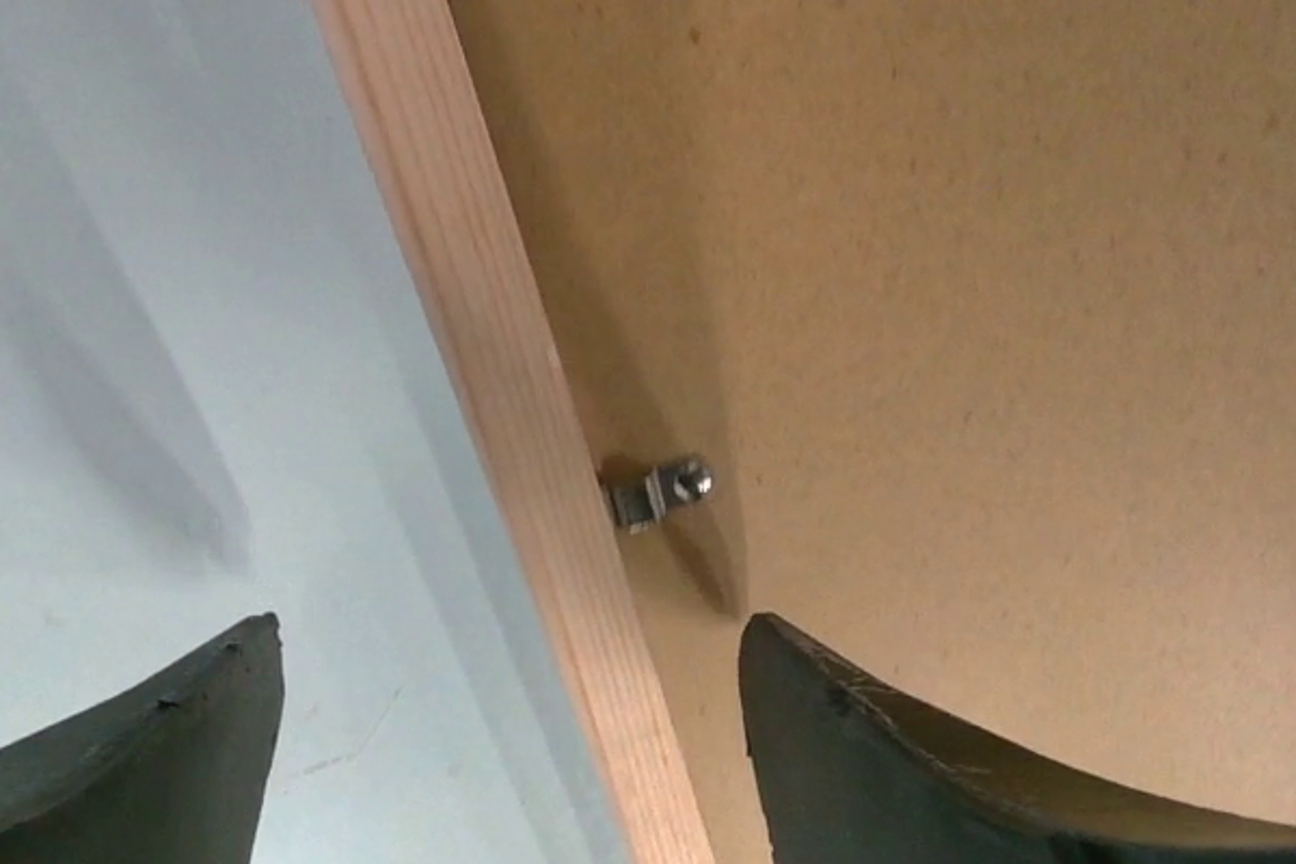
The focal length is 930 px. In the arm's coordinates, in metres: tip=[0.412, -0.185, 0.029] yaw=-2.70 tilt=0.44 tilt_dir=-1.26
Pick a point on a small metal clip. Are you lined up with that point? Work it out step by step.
Small metal clip: at (681, 480)
Where the gripper would land: (504, 592)
Offset right in the image ≈ 0.029 m
Offset up in the image ≈ 0.023 m
Image right, in the arm's axes = (cos(yaw), sin(yaw)) = (cos(-2.70), sin(-2.70)) = (-0.904, -0.427)
Image up, in the arm's axes = (-sin(yaw), cos(yaw)) = (0.427, -0.904)
Move = offset right × image right + offset up × image up = 0.029 × (-0.904, -0.427) + 0.023 × (0.427, -0.904) = (-0.016, -0.033) m
Target = tip + move = (0.412, -0.185) + (-0.016, -0.033) = (0.396, -0.218) m
Length of the move = √((-0.016)² + (-0.033)²) = 0.037 m
Lined up (within 0.02 m)? 0.037 ≥ 0.02, so no
